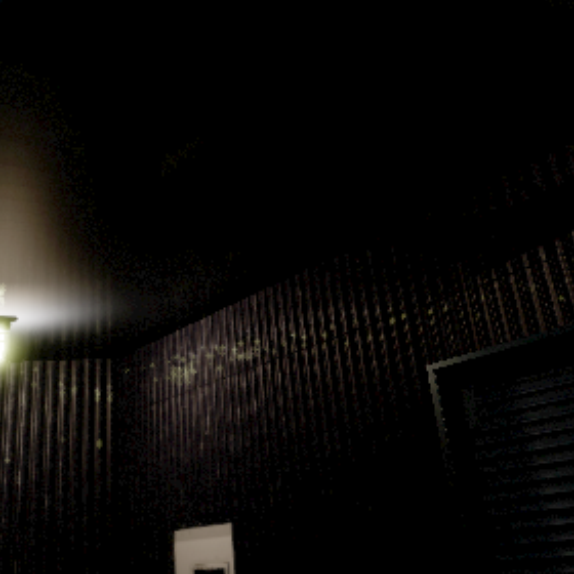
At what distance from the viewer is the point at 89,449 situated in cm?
1032

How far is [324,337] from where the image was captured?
7.15 metres

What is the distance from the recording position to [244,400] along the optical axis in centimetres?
822

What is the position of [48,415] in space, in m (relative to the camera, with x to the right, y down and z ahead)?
(-3.09, 1.57, 10.11)

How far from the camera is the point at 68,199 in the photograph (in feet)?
16.0

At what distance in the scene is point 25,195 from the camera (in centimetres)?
474

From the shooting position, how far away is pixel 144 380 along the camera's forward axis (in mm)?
10171

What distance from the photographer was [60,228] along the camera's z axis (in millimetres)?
5400

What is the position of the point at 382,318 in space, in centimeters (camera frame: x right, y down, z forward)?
(96, 27, 650)

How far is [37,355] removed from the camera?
9821 mm

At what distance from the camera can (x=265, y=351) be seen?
7.96 m
